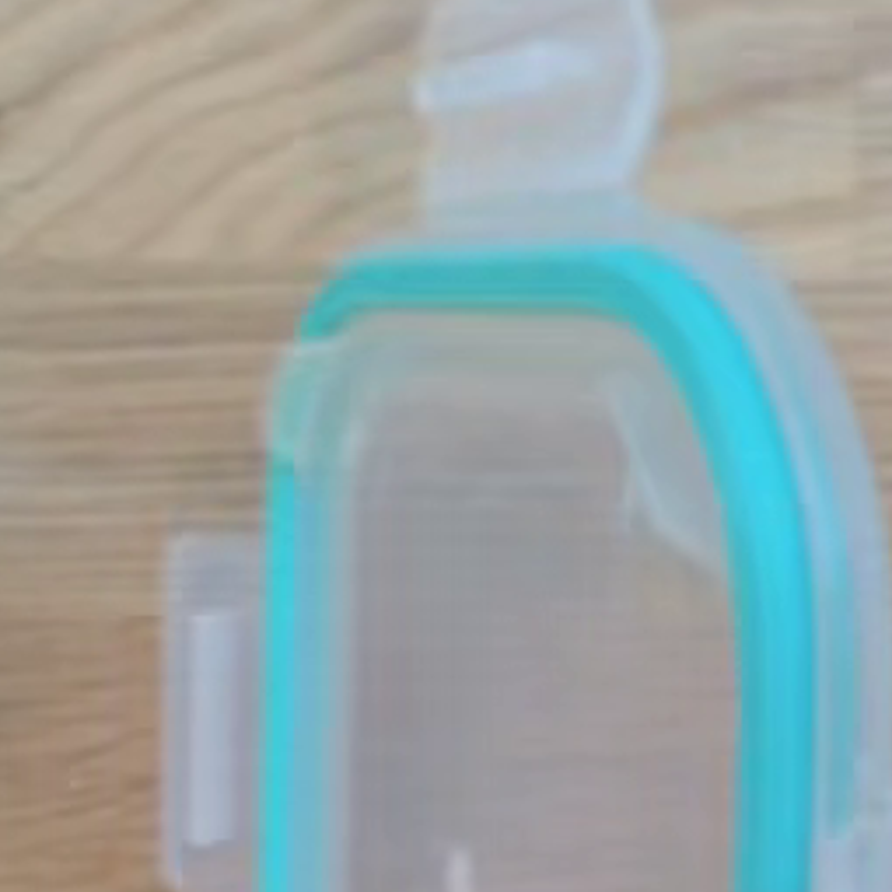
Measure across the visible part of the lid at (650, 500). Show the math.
Physical size ≈ 7.9 cm
Endpoints: (271, 500), (872, 500)
Apparent size = 872 - 271 = 601 px
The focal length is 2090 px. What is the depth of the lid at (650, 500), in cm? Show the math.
Distance from the camera = focal length × physical size / apparent size = 2090 × 7.9 / 601 = 27.5 cm
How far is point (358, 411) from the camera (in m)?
0.283
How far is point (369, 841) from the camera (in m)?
0.279
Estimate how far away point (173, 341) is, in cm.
29.5
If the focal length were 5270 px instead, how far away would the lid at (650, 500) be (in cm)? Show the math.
Distance from the camera = focal length × physical size / apparent size = 5270 × 7.9 / 601 = 69.3 cm
